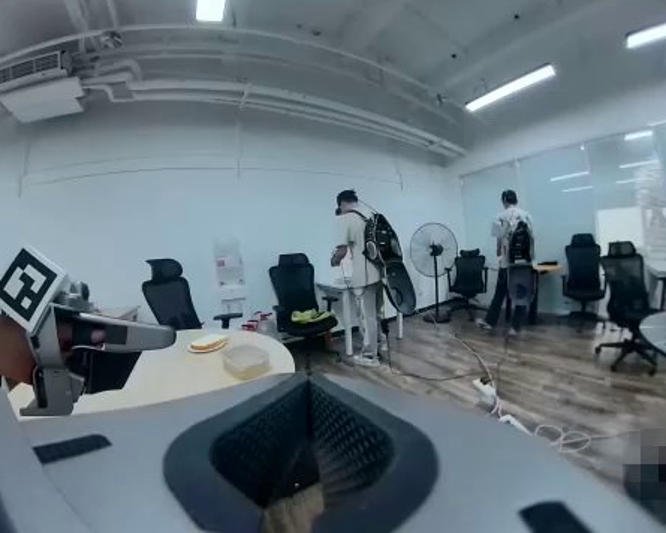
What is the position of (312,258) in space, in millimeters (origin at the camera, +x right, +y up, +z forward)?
(-242, 96, 2628)

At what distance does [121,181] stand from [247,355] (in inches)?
95.11

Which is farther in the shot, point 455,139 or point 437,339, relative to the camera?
point 455,139

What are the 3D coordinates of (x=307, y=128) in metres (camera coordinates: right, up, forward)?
(-0.301, 1.789, 2.648)

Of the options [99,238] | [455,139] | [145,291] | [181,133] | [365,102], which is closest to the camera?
[145,291]

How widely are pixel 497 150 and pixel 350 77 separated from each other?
2.608 meters

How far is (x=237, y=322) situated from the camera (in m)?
1.985

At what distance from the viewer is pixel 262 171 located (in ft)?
7.782

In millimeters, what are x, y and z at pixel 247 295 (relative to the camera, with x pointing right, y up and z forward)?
(-804, -278, 2039)

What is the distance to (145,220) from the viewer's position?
1.798 m

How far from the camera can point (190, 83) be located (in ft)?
4.817

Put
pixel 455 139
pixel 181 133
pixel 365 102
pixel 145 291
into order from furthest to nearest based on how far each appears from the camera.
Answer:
pixel 455 139, pixel 365 102, pixel 181 133, pixel 145 291

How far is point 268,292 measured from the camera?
2.379 metres

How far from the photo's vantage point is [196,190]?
204.0 centimetres

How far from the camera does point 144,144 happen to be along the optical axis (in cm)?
175.4

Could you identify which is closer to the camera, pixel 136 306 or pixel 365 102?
pixel 136 306

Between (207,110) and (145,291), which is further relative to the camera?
(207,110)

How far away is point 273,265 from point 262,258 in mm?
141

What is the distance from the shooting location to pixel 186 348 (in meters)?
0.768

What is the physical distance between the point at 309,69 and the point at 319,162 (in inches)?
43.88

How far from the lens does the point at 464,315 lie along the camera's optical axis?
3169 mm

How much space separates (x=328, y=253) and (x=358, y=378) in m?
1.458

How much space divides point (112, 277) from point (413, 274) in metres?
3.834
